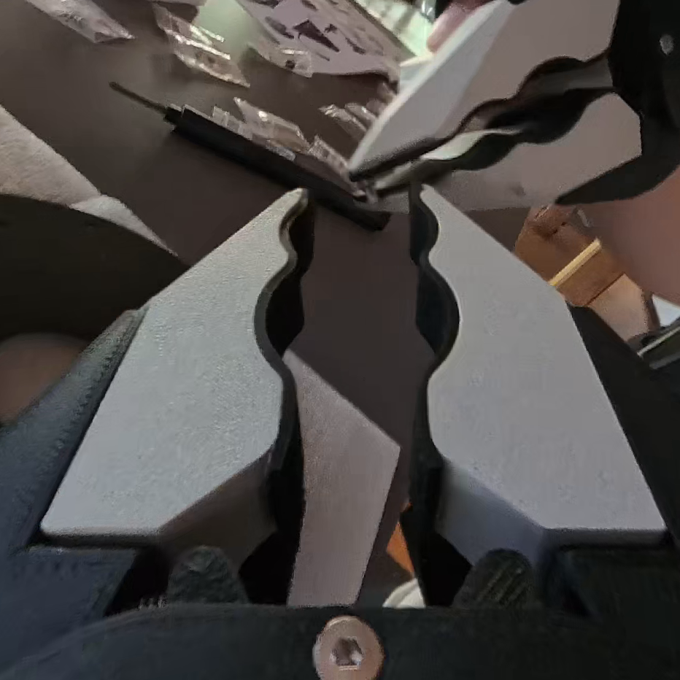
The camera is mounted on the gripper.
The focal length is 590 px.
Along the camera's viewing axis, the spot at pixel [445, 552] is 21.3 cm out.
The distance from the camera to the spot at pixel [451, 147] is 17.2 cm.
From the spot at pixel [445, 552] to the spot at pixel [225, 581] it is 16.3 cm.
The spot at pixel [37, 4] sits 32.3 cm from the camera.
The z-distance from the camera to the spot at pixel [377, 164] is 14.9 cm.
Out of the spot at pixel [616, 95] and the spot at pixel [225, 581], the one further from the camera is the spot at pixel [616, 95].
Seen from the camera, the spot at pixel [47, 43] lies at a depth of 30.5 cm.
